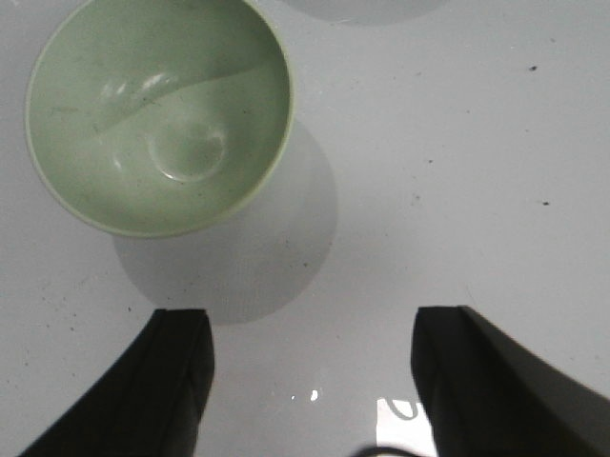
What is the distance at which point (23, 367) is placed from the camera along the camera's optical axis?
272 millimetres

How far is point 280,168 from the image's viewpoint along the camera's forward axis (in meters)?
0.282

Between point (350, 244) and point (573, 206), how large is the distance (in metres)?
0.126

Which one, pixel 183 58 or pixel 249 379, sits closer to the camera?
pixel 249 379

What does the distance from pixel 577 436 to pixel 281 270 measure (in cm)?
21.0

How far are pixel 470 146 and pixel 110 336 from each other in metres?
0.236

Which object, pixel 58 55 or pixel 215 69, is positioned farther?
pixel 215 69

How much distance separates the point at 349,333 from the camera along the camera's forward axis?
26.2 cm

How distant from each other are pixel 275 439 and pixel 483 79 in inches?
9.40

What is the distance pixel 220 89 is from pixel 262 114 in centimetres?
3.6

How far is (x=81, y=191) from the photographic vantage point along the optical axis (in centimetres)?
24.4

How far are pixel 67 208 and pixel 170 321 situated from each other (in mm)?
152

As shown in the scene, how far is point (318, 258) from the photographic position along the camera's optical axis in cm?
27.1

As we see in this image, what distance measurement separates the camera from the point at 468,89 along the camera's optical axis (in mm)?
282

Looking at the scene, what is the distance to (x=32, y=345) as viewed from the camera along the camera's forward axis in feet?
0.898

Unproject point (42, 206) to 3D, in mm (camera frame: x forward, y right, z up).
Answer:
(289, -158, 7)

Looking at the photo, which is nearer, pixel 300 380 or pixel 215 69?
pixel 300 380

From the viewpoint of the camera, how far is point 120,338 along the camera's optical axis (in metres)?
0.271

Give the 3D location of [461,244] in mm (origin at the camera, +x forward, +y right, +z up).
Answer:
(266, 90, -15)

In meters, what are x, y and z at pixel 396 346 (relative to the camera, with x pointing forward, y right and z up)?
(0.260, 0.052, -0.071)

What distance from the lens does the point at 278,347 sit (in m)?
0.264
